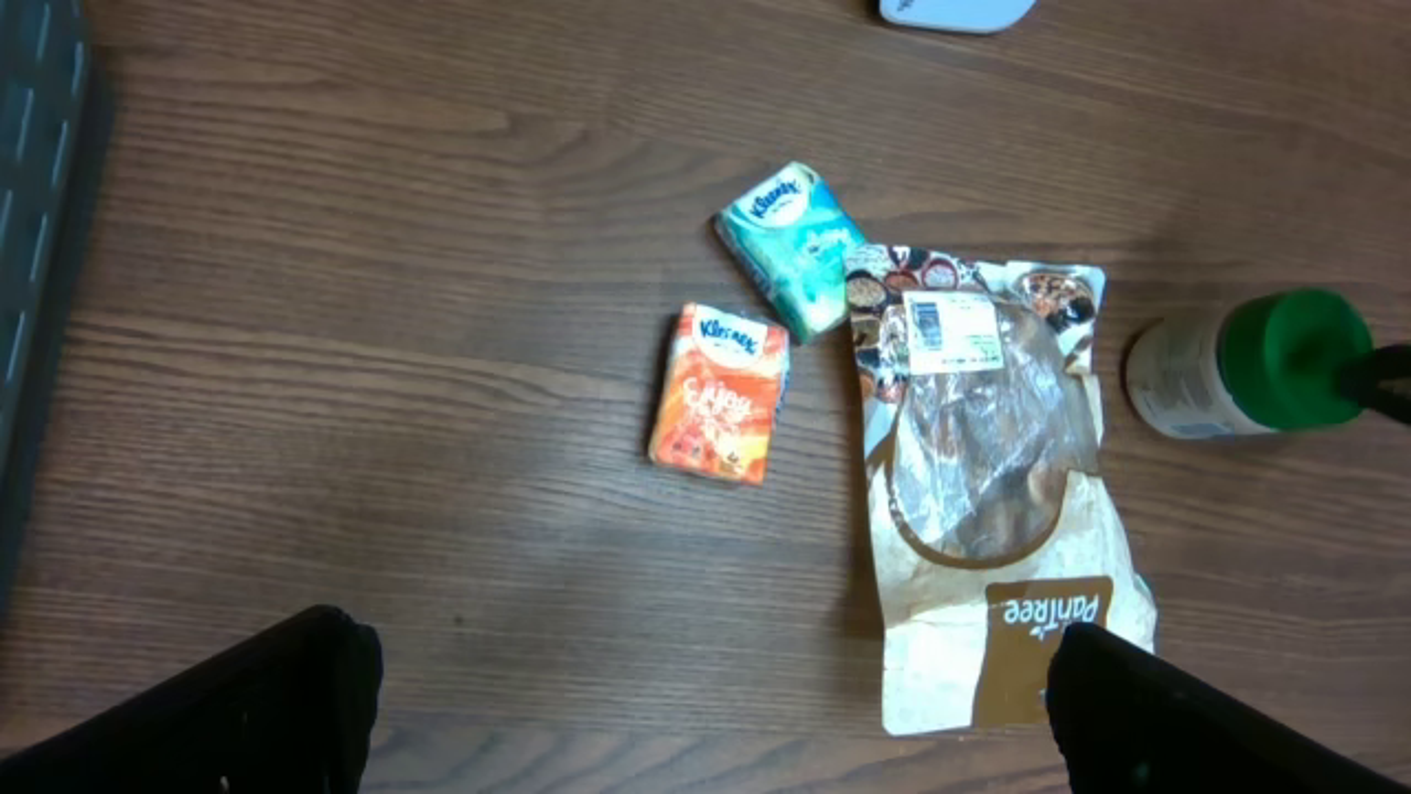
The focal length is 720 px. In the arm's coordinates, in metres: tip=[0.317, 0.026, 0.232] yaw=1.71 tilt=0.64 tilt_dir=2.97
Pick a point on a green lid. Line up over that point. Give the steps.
Green lid: pixel (1295, 334)
Going straight down, the gripper lands at: (589, 550)
Gap right in the image ~ 0.315 m
Gap up in the image ~ 0.101 m
Image right, in the arm's axes = (cos(yaw), sin(yaw)) = (cos(1.71), sin(1.71)) = (-0.139, 0.990)
Image up, in the arm's axes = (-sin(yaw), cos(yaw)) = (-0.990, -0.139)
Move = gap right * image right + gap up * image up = 0.315 * (-0.139, 0.990) + 0.101 * (-0.990, -0.139) = (-0.144, 0.298) m
Goal = tip + move = (0.317, 0.026) + (-0.144, 0.298) = (0.173, 0.324) m
Length of the move = sqrt((-0.144)**2 + 0.298**2) = 0.331 m
Lined up already (within 0.02 m)? 0.331 >= 0.02, so no
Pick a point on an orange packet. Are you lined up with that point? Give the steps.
Orange packet: pixel (728, 367)
Going straight down, the gripper lands at: (589, 550)
Gap right in the image ~ 0.057 m
Gap up in the image ~ 0.081 m
Image right, in the arm's axes = (cos(yaw), sin(yaw)) = (cos(1.71), sin(1.71)) = (-0.139, 0.990)
Image up, in the arm's axes = (-sin(yaw), cos(yaw)) = (-0.990, -0.139)
Move = gap right * image right + gap up * image up = 0.057 * (-0.139, 0.990) + 0.081 * (-0.990, -0.139) = (-0.088, 0.045) m
Goal = tip + move = (0.317, 0.026) + (-0.088, 0.045) = (0.229, 0.071) m
Length of the move = sqrt((-0.088)**2 + 0.045**2) = 0.099 m
Lined up (within 0.02 m)? 0.099 >= 0.02, so no
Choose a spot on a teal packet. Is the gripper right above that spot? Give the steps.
Teal packet: pixel (790, 234)
Going straight down, the gripper lands at: (589, 550)
Gap right in the image ~ 0.087 m
Gap up in the image ~ 0.147 m
Image right, in the arm's axes = (cos(yaw), sin(yaw)) = (cos(1.71), sin(1.71)) = (-0.139, 0.990)
Image up, in the arm's axes = (-sin(yaw), cos(yaw)) = (-0.990, -0.139)
Move = gap right * image right + gap up * image up = 0.087 * (-0.139, 0.990) + 0.147 * (-0.990, -0.139) = (-0.158, 0.066) m
Goal = tip + move = (0.317, 0.026) + (-0.158, 0.066) = (0.159, 0.092) m
Length of the move = sqrt((-0.158)**2 + 0.066**2) = 0.171 m
Lined up (within 0.02 m)? 0.171 >= 0.02, so no
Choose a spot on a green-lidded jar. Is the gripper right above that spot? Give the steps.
Green-lidded jar: pixel (1231, 371)
Going straight down, the gripper lands at: (589, 550)
Gap right in the image ~ 0.295 m
Gap up in the image ~ 0.086 m
Image right, in the arm's axes = (cos(yaw), sin(yaw)) = (cos(1.71), sin(1.71)) = (-0.139, 0.990)
Image up, in the arm's axes = (-sin(yaw), cos(yaw)) = (-0.990, -0.139)
Move = gap right * image right + gap up * image up = 0.295 * (-0.139, 0.990) + 0.086 * (-0.990, -0.139) = (-0.126, 0.280) m
Goal = tip + move = (0.317, 0.026) + (-0.126, 0.280) = (0.191, 0.306) m
Length of the move = sqrt((-0.126)**2 + 0.280**2) = 0.307 m
Lined up (within 0.02 m)? 0.307 >= 0.02, so no
